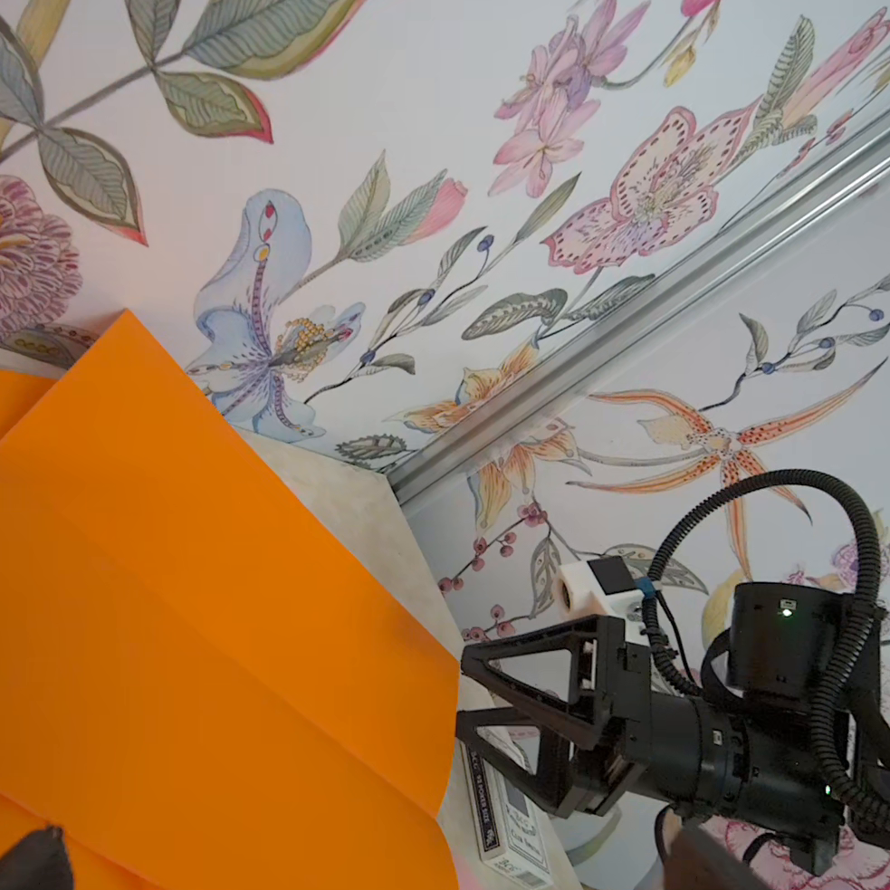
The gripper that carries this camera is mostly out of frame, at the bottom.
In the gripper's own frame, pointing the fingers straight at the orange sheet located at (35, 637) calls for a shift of 11 cm to the left and 3 cm down.
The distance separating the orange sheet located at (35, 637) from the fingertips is 15 cm.
